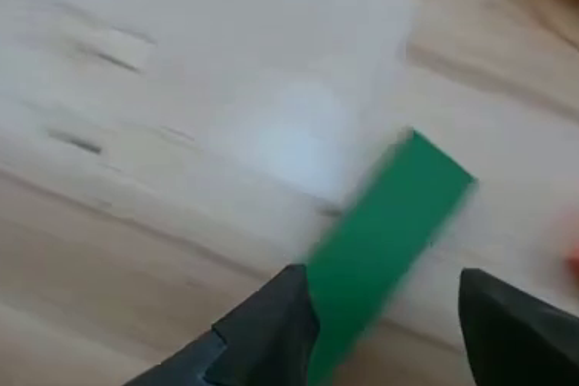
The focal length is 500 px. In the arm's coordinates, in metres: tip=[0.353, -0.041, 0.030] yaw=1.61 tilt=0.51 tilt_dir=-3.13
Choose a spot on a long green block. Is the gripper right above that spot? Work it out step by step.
Long green block: at (365, 255)
Going straight down, the gripper lands at: (380, 285)
Offset right in the picture: about -0.004 m
Offset up in the picture: about 0.008 m
Picture right, in the arm's axes = (cos(yaw), sin(yaw)) = (cos(1.61), sin(1.61)) = (-0.039, 0.999)
Picture up, in the arm's axes = (-sin(yaw), cos(yaw)) = (-0.999, -0.039)
Move = offset right * picture right + offset up * picture up = -0.004 * (-0.039, 0.999) + 0.008 * (-0.999, -0.039) = (-0.008, -0.004) m
Target = tip + move = (0.353, -0.041) + (-0.008, -0.004) = (0.345, -0.045) m
Length of the move = sqrt((-0.008)^2 + (-0.004)^2) = 0.009 m
Lined up (within 0.02 m)? 0.009 < 0.02, so yes
